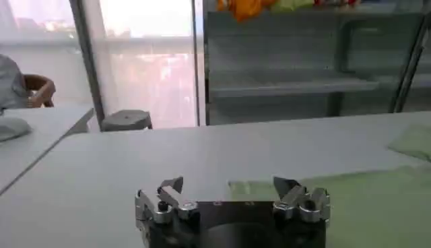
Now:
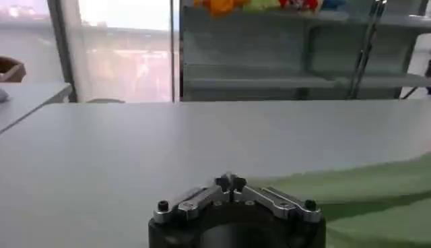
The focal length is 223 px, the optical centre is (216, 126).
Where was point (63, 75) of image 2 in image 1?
[90, 87]
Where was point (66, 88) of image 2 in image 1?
[89, 112]
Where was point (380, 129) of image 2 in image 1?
out of view
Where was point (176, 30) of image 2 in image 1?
[199, 33]
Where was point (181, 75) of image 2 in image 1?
[206, 86]
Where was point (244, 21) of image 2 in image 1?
[271, 21]
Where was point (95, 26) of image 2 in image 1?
[119, 36]
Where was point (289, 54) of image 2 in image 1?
[321, 53]
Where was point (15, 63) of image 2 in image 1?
[45, 80]
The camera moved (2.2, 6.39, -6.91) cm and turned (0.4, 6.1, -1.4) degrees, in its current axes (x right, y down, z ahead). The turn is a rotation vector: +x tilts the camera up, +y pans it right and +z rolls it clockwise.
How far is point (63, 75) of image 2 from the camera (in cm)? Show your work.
Match in image 1: (90, 87)
Lens distortion: small
With the camera's turn undone = (90, 87) rotated by (-0.4, -6.1, 1.4) degrees = (58, 82)
Parallax in y = 82 - 75 = 7 px, too small to triangulate
Depth ≈ 148.3 cm
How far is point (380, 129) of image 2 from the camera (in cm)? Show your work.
Match in image 1: out of view, so can't triangulate
Depth ≈ 48.5 cm
